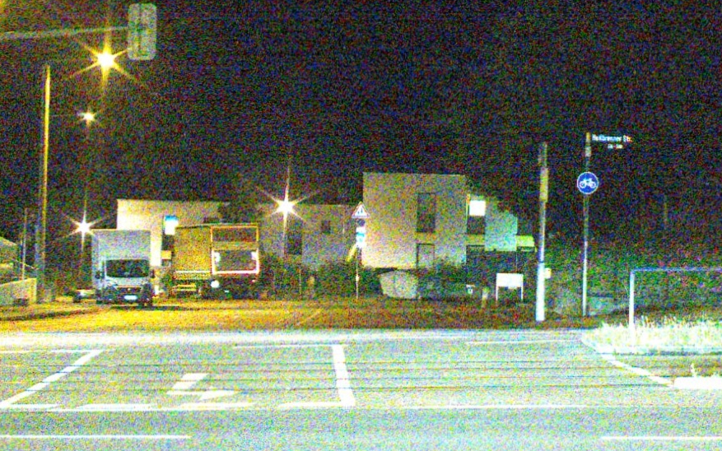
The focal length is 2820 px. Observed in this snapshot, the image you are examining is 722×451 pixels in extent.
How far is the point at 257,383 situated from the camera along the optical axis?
27.9 meters

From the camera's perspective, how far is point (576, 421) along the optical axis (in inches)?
861

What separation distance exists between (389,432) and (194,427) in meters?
1.65

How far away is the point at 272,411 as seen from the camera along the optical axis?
2353 cm

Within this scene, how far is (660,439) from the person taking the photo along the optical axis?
20.2 meters

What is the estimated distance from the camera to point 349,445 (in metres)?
19.7

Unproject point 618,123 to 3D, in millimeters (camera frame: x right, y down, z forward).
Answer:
(5355, -2111, 58567)

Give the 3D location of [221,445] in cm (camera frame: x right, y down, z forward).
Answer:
(-98, 154, 1991)

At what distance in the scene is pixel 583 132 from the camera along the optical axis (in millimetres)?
58798

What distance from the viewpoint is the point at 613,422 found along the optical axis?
21798 mm

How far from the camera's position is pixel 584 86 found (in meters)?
58.6

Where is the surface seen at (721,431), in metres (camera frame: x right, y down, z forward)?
(2.68, 1.52, 20.83)

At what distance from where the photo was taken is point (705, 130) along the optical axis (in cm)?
5784
